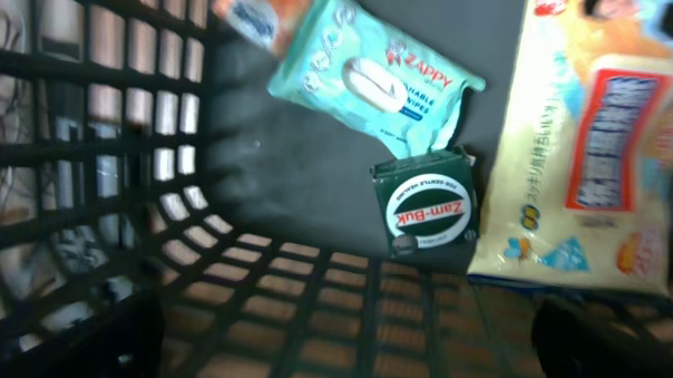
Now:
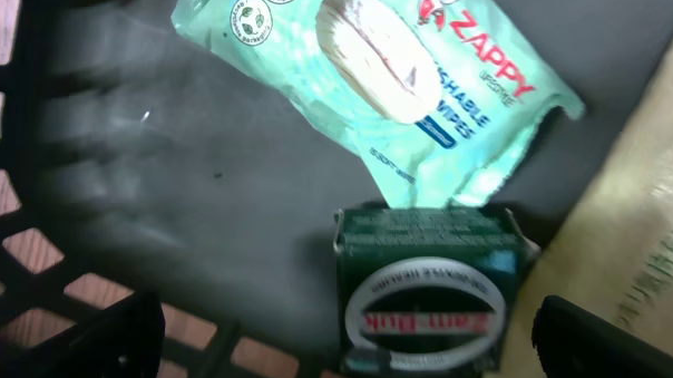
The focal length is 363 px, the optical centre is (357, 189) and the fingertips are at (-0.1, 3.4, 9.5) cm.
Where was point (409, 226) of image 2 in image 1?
[408, 163]
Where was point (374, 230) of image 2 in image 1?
[391, 169]
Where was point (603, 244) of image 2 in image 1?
[514, 151]
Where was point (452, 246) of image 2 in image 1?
[431, 166]
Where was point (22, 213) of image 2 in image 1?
[209, 207]
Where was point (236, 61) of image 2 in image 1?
[305, 103]
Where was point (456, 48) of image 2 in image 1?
[409, 71]
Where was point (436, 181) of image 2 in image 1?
[418, 139]
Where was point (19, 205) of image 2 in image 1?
[207, 204]
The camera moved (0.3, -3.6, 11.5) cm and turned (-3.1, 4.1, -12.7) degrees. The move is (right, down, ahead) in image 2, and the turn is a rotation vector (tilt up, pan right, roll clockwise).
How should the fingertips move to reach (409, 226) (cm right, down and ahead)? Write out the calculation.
Same point in image 1: (408, 163)
Lens distortion: small
Corrected for the turn = (408, 163) rotated by (3.1, -4.1, 12.7) degrees = (389, 153)
Shift in y = 153 - 226 = -73 px
Pixels from centre = 153 - 189 = -36 px
Depth = (focal length * move down - pixels from centre * move ahead) / shift = (363 * (-3.6) - (-36) * 11.5) / (-73) = (-1306.8 - (-414)) / (-73) = -892.8 / (-73) = 12.2 cm
Right of the camera = (x - centre x) * depth / focal length = (409 - 357) * 12.2 / 363 = 1.7 cm
Down from the camera = (y - centre y) * depth / focal length = (226 - 189) * 12.2 / 363 = 1.2 cm
Offset = (right, down, depth) - fingertips = (1.7, 1.2, 12.2) - (-0.1, 3.4, 9.5) = (1.8, -2.2, 2.7) cm
Is that point where the fingertips would close? no
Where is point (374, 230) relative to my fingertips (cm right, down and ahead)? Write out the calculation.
Same point in image 1: (391, 169)
Lens distortion: small
Corrected for the turn = (391, 169) rotated by (3.1, -4.1, 12.7) degrees = (371, 155)
Shift in y = 155 - 230 = -75 px
Pixels from centre = 155 - 189 = -34 px
Depth = (focal length * move down - pixels from centre * move ahead) / shift = (363 * (-3.6) - (-34) * 11.5) / (-75) = (-1306.8 - (-391)) / (-75) = -915.8 / (-75) = 12.2 cm
Right of the camera = (x - centre x) * depth / focal length = (374 - 357) * 12.2 / 363 = 0.6 cm
Down from the camera = (y - centre y) * depth / focal length = (230 - 189) * 12.2 / 363 = 1.4 cm
Offset = (right, down, depth) - fingertips = (0.6, 1.4, 12.2) - (-0.1, 3.4, 9.5) = (0.7, -2.0, 2.7) cm
Is that point where the fingertips would close? no
